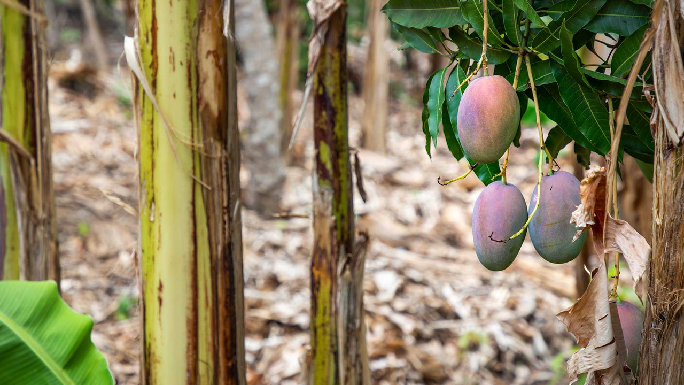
The image puts point (509, 210) at a depth of 0.923 meters.
The camera sees the ripe mango at (556, 218) at a depth of 0.920 meters.
Going straight from the fruit stalk at (614, 195) to the mango cluster at (507, 199) covers 0.124 meters.
From where the picture was taken, the fruit stalk at (614, 195) is about 0.874 meters away.
